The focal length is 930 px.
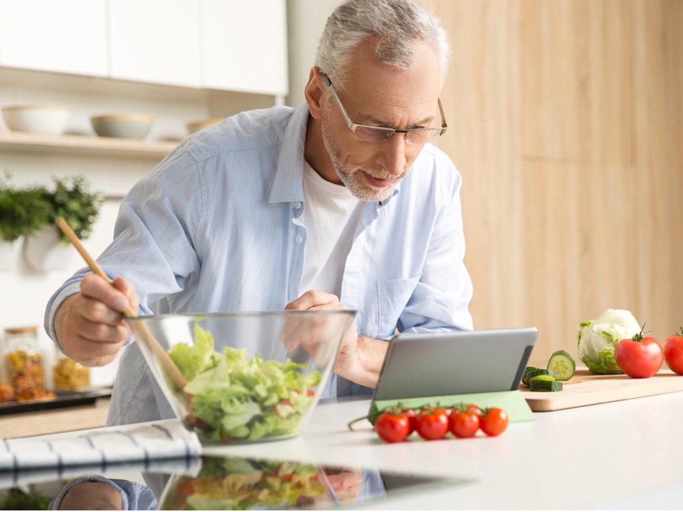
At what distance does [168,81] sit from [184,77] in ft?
0.19

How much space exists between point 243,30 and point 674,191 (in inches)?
86.3

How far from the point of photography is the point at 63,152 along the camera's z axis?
309cm

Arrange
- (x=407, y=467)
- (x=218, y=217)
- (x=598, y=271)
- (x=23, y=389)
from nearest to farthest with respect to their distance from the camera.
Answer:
(x=407, y=467) < (x=218, y=217) < (x=23, y=389) < (x=598, y=271)

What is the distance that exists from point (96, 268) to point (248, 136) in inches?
28.4

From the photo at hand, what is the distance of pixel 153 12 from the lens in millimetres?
3047

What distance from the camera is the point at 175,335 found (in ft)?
3.61

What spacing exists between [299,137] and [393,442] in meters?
0.82

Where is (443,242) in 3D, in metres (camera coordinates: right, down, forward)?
(0.22, -0.03, 1.99)

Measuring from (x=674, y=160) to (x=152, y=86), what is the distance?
2442 mm

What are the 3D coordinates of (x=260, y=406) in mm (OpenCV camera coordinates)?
(-99, 183, 1140)

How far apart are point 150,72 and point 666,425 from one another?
223 centimetres

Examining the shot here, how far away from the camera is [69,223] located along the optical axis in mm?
2935

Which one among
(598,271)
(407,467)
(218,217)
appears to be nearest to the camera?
(407,467)

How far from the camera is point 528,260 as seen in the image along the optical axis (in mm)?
3696

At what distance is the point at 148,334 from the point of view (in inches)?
43.8

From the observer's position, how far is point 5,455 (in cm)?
104

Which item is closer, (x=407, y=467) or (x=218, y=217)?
(x=407, y=467)

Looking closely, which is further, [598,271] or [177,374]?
[598,271]

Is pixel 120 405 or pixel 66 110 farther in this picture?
pixel 66 110

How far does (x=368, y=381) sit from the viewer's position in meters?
1.67

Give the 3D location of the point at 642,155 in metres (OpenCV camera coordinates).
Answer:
(1.33, -0.45, 4.14)

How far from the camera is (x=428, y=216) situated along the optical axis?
1942 mm
